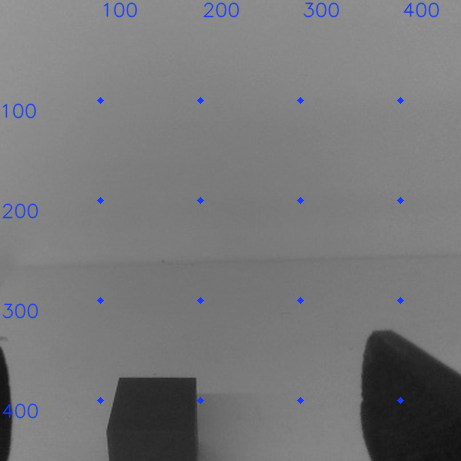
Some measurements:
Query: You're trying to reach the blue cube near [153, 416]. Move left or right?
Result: Left
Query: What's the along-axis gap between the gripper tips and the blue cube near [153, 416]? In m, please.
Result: 0.182 m
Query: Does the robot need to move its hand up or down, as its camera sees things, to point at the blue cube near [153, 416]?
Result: Down
